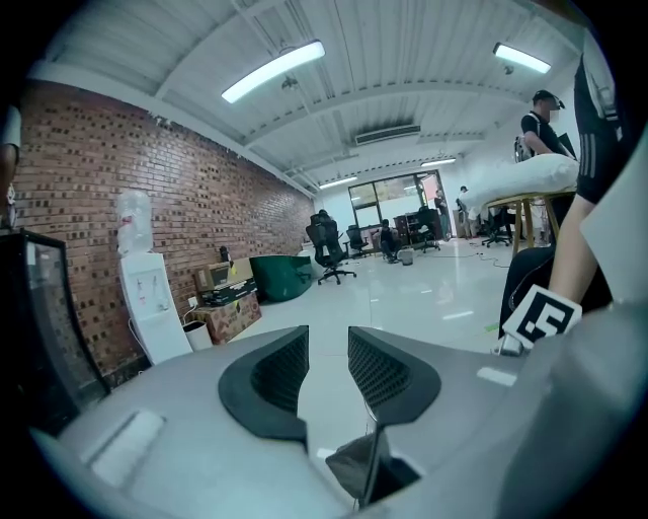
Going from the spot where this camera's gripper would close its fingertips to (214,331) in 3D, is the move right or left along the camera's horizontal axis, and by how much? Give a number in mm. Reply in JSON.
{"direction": "left", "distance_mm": 966}

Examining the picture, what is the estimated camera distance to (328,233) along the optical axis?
2413 mm

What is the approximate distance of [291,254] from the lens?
341.9 centimetres

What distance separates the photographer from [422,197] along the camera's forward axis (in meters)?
4.73

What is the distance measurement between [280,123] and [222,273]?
8.502 feet

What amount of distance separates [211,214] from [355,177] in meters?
4.53

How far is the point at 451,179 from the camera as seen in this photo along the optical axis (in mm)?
4233

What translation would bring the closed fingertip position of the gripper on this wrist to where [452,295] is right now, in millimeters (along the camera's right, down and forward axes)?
(1150, 337, 1036)

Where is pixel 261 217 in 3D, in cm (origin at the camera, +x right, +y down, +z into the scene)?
(-116.9, -65.0, 262.7)

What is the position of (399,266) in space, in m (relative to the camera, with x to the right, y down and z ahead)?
(1.398, 0.249, 2.740)

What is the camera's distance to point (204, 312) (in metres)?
1.09

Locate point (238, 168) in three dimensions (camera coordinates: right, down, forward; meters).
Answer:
(-1.453, -1.401, 2.151)

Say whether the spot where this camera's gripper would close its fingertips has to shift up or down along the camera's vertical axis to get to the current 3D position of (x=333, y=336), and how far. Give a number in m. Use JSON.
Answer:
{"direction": "down", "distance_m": 0.562}

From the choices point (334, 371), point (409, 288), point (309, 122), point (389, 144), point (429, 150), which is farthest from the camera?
point (429, 150)

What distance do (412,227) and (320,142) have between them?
3337 mm

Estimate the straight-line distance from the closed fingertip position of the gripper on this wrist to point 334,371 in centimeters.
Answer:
82.8

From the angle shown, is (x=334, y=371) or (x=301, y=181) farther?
(x=301, y=181)

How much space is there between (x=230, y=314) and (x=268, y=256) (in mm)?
805

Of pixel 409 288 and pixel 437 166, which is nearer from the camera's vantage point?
pixel 409 288

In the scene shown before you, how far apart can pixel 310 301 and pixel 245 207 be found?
1783 mm

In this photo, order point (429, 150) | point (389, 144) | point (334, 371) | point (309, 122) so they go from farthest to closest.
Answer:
point (429, 150)
point (389, 144)
point (309, 122)
point (334, 371)

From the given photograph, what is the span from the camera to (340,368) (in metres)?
0.71

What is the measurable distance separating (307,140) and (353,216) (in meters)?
2.94

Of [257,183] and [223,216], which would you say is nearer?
[223,216]

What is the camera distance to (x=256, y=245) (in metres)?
2.38

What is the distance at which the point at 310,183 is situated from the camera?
464.7cm

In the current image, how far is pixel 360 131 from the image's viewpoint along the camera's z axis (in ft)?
9.24
